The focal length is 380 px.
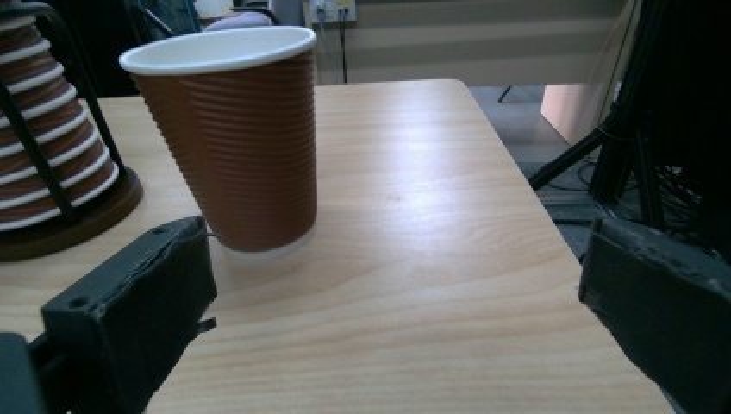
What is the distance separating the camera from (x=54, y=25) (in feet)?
0.746

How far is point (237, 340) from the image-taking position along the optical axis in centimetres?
16.9

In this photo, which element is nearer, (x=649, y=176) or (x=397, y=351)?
(x=397, y=351)

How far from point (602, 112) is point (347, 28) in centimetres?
108.7

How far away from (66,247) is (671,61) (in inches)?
55.15

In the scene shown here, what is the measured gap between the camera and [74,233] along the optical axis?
0.232m

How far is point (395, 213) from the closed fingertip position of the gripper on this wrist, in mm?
133

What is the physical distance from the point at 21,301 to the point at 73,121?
10.8 centimetres

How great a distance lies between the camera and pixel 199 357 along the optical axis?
0.162m

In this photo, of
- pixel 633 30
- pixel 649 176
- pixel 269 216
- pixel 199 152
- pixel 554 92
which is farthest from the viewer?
pixel 554 92

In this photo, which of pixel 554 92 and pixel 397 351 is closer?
pixel 397 351

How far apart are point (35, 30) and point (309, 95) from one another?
177mm

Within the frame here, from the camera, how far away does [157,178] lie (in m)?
0.305

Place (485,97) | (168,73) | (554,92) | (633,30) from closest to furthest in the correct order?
(168,73) → (633,30) → (554,92) → (485,97)

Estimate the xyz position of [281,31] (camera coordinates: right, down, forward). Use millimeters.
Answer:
(-45, -96, 206)

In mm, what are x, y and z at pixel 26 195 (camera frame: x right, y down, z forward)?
(-197, -6, 217)

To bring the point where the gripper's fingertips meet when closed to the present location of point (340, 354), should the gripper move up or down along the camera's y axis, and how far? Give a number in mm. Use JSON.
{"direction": "down", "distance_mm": 57}

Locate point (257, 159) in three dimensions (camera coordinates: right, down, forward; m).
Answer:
(-0.049, -0.021, 0.171)

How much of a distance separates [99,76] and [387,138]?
140.8cm

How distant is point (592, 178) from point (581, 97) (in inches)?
20.21

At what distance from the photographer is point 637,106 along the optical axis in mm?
1126

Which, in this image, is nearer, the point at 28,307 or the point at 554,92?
the point at 28,307

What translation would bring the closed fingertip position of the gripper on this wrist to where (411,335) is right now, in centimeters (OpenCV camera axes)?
(1.2, 5.0, 5.3)

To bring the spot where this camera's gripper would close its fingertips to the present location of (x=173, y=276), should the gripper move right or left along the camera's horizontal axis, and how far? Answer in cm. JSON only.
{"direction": "left", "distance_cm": 4.7}

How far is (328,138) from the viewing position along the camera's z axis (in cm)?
35.1

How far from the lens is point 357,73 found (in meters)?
1.514

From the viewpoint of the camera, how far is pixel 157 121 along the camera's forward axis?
166 millimetres
